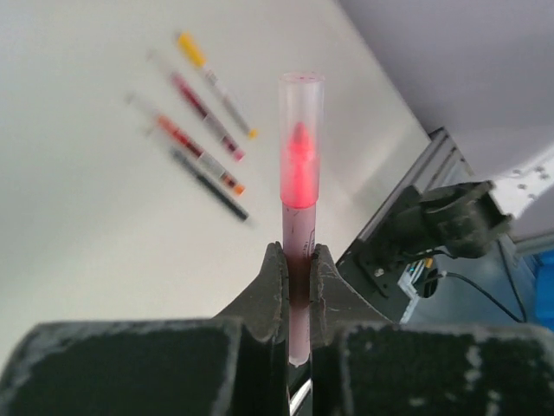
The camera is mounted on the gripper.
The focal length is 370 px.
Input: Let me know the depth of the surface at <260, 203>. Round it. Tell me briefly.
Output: In camera coordinates, the surface at <260, 203> has a depth of 43 cm.
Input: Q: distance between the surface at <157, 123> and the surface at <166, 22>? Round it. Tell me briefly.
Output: distance from the surface at <157, 123> to the surface at <166, 22> is roughly 14 cm
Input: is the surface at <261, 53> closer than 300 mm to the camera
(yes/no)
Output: No.
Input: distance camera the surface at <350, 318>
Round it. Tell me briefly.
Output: The surface at <350, 318> lies at roughly 8 cm from the camera.
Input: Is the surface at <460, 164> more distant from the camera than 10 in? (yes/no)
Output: Yes.
